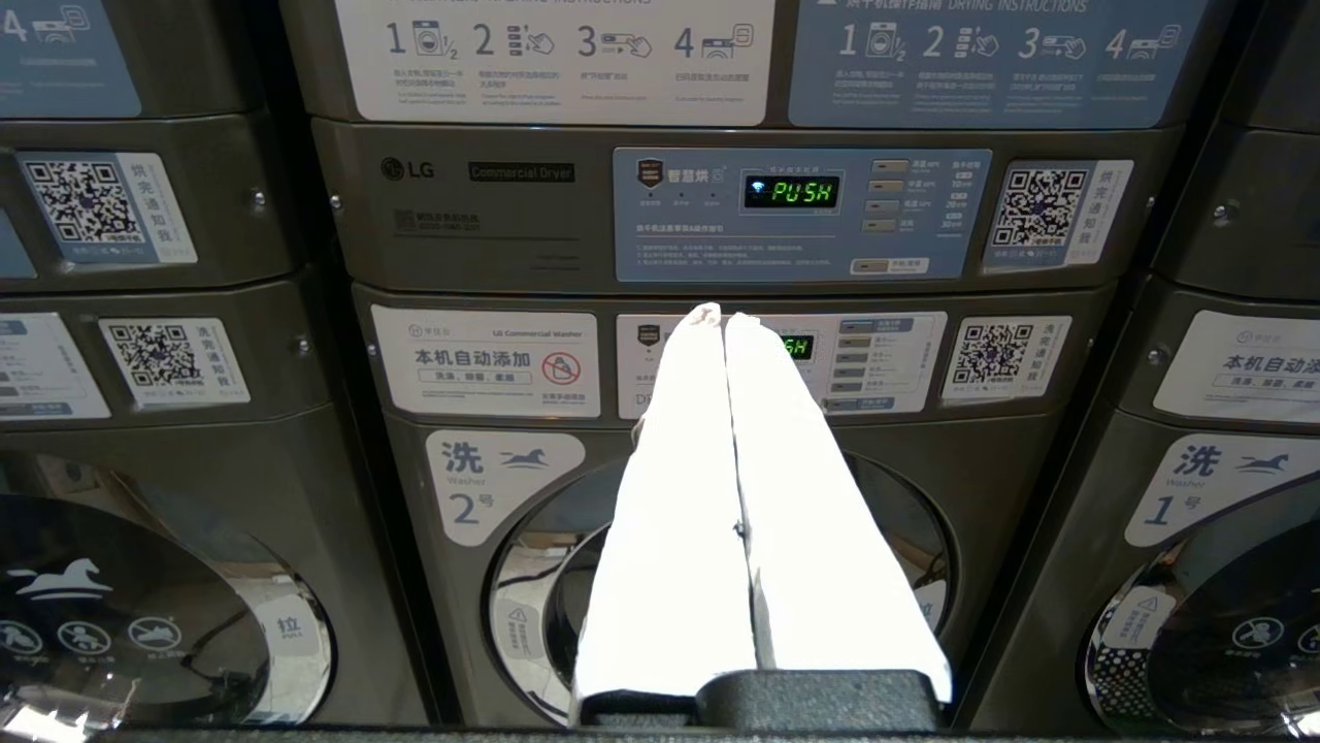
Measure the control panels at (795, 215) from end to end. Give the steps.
Actual size ≈ 27.8 cm
Edges: (615, 215), (978, 215)
Apparent size = 978 − 615 = 363 px
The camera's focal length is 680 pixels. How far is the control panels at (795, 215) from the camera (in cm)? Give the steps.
Distance = focal length × actual size / apparent size = 680 × 27.8 / 363 = 52.1 cm
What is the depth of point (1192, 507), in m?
0.671
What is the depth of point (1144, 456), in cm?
65.1
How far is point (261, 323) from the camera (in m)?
0.568
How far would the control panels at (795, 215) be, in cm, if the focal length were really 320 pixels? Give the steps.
Distance = focal length × actual size / apparent size = 320 × 27.8 / 363 = 24.5 cm
